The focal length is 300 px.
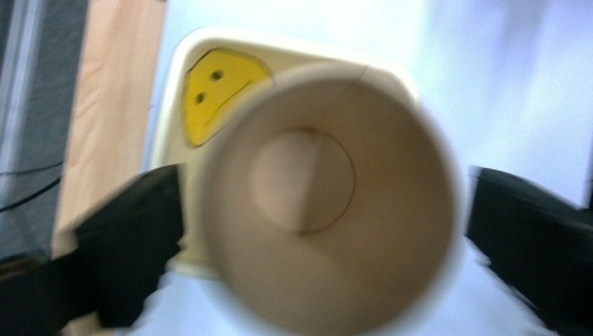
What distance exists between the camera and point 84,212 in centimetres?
35.7

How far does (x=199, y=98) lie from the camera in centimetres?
22.4

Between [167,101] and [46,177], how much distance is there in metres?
1.07

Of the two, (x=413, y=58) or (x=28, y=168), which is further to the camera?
(x=28, y=168)

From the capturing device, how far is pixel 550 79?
33.7cm

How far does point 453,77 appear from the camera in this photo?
33.7 centimetres

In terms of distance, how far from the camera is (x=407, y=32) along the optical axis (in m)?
0.34

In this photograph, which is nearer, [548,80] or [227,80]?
[227,80]

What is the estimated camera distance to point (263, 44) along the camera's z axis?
0.617 feet

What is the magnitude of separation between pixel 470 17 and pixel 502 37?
0.04 metres

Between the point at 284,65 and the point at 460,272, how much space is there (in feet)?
0.99

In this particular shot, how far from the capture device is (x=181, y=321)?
34.0 cm

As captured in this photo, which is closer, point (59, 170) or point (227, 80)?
point (227, 80)

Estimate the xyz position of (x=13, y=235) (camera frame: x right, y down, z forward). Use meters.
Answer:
(-0.923, 0.220, 0.982)

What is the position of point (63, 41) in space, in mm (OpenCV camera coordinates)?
(-732, -399, 946)

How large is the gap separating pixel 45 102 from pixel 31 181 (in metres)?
0.26

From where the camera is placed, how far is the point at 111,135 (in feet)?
1.16
